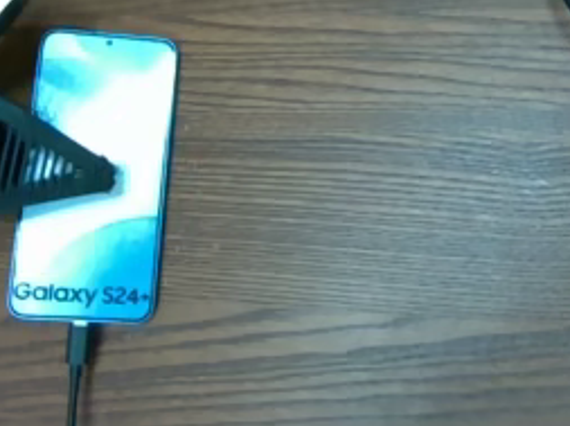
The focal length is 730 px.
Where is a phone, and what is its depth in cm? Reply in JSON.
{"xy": [104, 95], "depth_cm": 41.5}
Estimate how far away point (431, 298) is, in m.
0.381
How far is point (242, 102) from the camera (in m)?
0.418
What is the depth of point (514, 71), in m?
0.396
